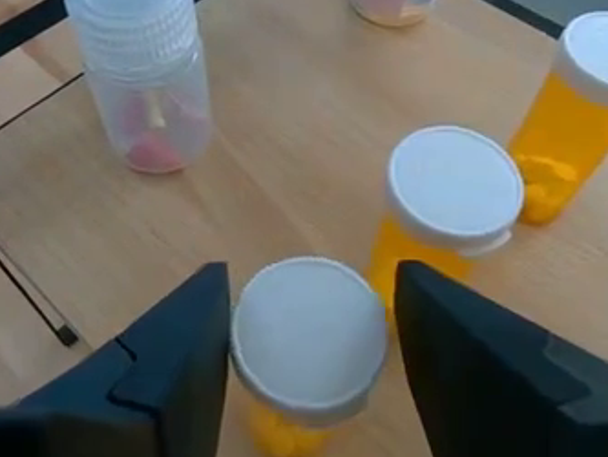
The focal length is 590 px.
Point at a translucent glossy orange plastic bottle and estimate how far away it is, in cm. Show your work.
Location: (455, 181)
Edge pixels: (384, 218), (504, 242)
Apparent size = √((504 − 384)² + (242 − 218)²) = 122 px
True size ≈ 2.3 cm
Distance = focal length × true size ÷ apparent size = 590 × 2.3 ÷ 122 = 11.1 cm
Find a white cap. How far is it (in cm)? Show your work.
Location: (309, 337)
Edge pixels: (274, 408), (342, 265)
Apparent size = √((342 − 274)² + (408 − 265)²) = 158 px
True size ≈ 2.6 cm
Distance = focal length × true size ÷ apparent size = 590 × 2.6 ÷ 158 = 9.7 cm
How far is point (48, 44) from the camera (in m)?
0.426
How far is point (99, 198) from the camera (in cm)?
18.2
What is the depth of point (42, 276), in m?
0.167
